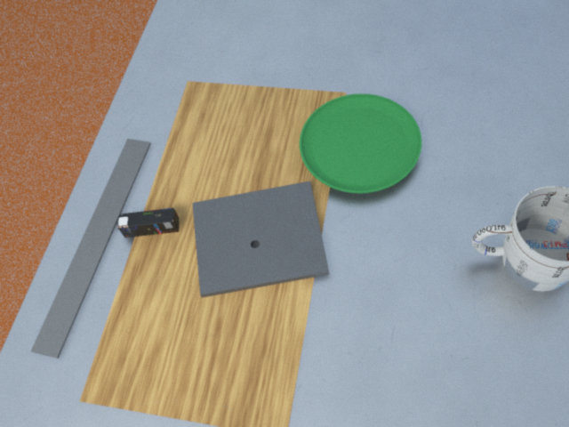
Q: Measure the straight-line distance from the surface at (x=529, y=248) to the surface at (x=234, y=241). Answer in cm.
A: 31.7
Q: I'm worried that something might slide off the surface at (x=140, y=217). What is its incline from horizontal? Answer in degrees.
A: 0
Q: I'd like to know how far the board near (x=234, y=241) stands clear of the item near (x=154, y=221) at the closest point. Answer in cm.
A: 1.9
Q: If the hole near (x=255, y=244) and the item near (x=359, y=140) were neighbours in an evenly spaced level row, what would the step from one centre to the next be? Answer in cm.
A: 18.6
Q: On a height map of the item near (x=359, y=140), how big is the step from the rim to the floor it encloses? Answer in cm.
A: 0.9
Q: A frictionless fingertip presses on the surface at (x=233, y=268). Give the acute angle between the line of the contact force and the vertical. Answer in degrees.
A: 0
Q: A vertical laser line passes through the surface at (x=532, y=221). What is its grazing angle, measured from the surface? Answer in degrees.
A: 7
